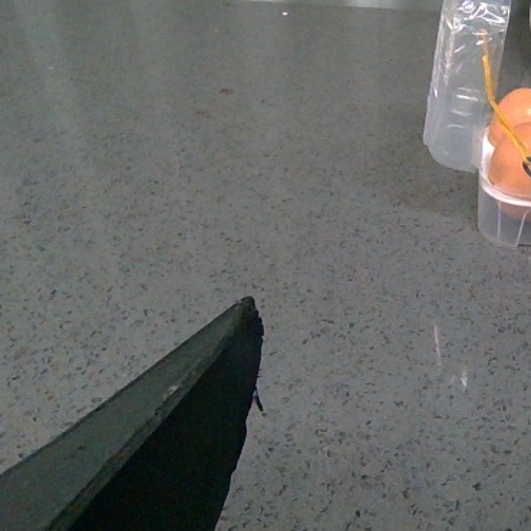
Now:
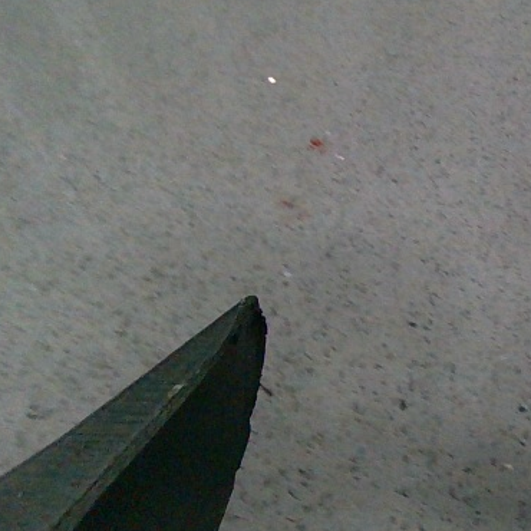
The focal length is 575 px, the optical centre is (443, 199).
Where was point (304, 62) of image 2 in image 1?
[224, 61]
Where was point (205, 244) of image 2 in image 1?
[144, 130]
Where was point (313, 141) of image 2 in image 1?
[222, 93]
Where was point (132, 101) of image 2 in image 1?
[102, 74]
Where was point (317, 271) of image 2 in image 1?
[213, 141]
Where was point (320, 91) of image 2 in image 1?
[232, 74]
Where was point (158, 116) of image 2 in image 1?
[119, 81]
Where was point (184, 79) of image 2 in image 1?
[139, 66]
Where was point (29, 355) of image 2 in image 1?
[25, 168]
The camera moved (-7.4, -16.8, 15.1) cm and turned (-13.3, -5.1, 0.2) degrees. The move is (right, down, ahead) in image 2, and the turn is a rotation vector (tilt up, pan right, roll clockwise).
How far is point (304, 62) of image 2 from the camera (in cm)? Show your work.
Match in image 1: (224, 61)
Lens distortion: small
Corrected for the turn = (224, 61) rotated by (13.3, 5.1, -0.2) degrees = (264, -84)
Parallax in y = -84 − 62 = -146 px
Pixels from centre = -84 − 199 = -283 px
Depth = (focal length × move down − pixels from centre × move ahead) / parallax = (575 × (-16.8) − (-283) × 15.1) / (-146) = (-9660 − (-4273.3)) / (-146) = -5386.7 / (-146) = 36.9 cm
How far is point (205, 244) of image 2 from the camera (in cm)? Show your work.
Match in image 1: (144, 130)
Lens distortion: small
Corrected for the turn = (144, 130) rotated by (13.3, 5.1, -0.2) degrees = (192, -5)
Parallax in y = -5 − 244 = -249 px
Pixels from centre = -5 − 199 = -204 px
Depth = (focal length × move down − pixels from centre × move ahead) / parallax = (575 × (-16.8) − (-204) × 15.1) / (-249) = (-9660 − (-3080.4)) / (-249) = -6579.6 / (-249) = 26.4 cm
